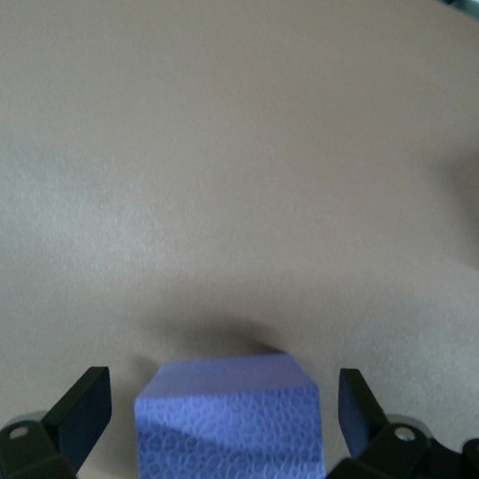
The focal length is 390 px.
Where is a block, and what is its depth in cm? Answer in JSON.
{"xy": [233, 418], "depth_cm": 12.5}
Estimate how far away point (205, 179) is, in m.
0.192
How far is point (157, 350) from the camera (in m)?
0.182
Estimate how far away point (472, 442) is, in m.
0.100
